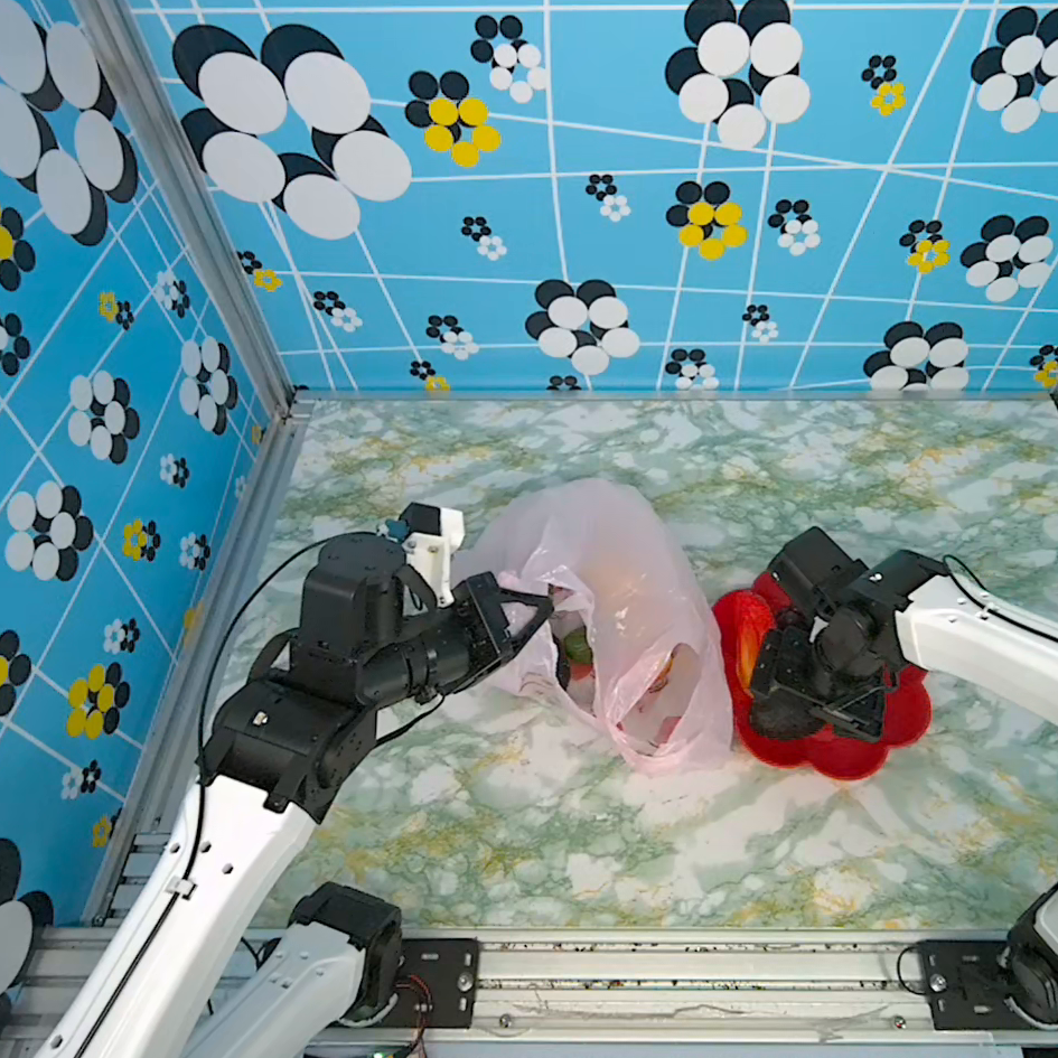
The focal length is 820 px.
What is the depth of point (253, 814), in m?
0.466
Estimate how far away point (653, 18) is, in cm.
86.8
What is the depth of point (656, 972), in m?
0.770
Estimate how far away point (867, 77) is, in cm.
91.2
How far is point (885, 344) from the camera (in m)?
1.208
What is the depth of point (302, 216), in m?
1.039
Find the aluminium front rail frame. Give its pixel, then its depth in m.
(563, 1020), 0.740 m
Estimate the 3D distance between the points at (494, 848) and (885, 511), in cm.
63.7
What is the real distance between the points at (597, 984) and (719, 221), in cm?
85.9
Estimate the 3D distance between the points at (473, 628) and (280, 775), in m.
0.175
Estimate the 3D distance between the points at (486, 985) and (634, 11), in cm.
97.7
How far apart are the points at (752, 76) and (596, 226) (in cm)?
26.1
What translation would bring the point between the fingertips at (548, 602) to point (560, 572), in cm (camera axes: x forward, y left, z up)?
6.8, -0.5, 1.8
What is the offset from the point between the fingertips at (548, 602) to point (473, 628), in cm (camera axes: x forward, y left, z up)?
-9.1, 4.8, -0.5
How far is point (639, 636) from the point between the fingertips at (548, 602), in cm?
15.4
